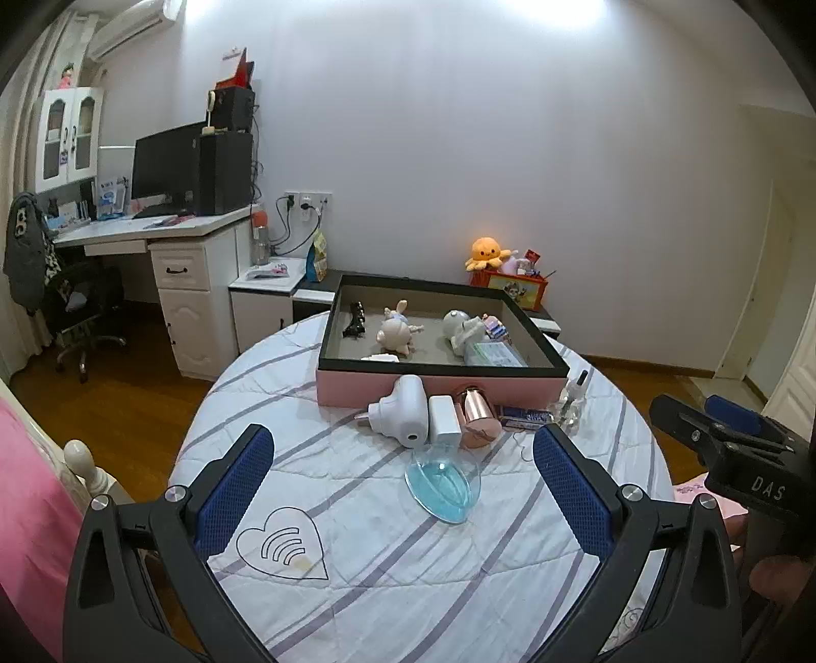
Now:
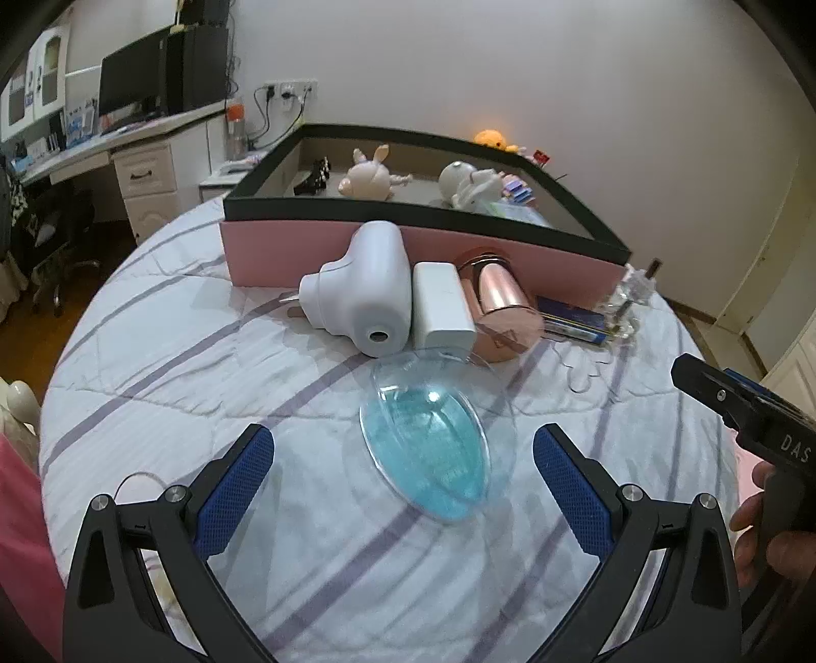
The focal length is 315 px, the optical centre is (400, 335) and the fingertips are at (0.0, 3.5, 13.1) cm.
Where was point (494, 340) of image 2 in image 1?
[474, 435]
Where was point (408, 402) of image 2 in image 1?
[429, 469]
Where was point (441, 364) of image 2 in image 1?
[445, 449]
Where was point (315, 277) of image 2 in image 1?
[376, 406]
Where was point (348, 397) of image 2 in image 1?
[397, 467]
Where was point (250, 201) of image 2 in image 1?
[335, 360]
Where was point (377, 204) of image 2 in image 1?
[408, 364]
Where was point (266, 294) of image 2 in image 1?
[342, 412]
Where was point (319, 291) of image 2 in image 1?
[380, 414]
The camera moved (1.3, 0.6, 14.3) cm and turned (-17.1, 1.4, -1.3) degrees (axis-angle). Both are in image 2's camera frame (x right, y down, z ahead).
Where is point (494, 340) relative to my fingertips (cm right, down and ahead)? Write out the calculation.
Match in image 1: (474, 435)
Lens distortion: too large to triangulate
Estimated depth: about 15.8 cm
Right of the camera: about 4.9 cm
Down from the camera: about 0.2 cm
Offset = (right, down, depth) - fingertips = (4.9, 0.2, 15.8) - (0.0, 3.5, 13.1) = (4.9, -3.3, 2.7) cm
Between the fingers? no
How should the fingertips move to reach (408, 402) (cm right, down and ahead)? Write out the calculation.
Match in image 1: (429, 469)
Lens distortion: too large to triangulate
Estimated depth: about 14.1 cm
Right of the camera = (x - centre x) * depth / focal length = (408 - 400) * 14.1 / 315 = 0.4 cm
Down from the camera = (y - centre y) * depth / focal length = (402 - 335) * 14.1 / 315 = 3.0 cm
Offset = (right, down, depth) - fingertips = (0.4, 3.0, 14.1) - (0.0, 3.5, 13.1) = (0.4, -0.5, 1.0) cm
Between the fingers? maybe
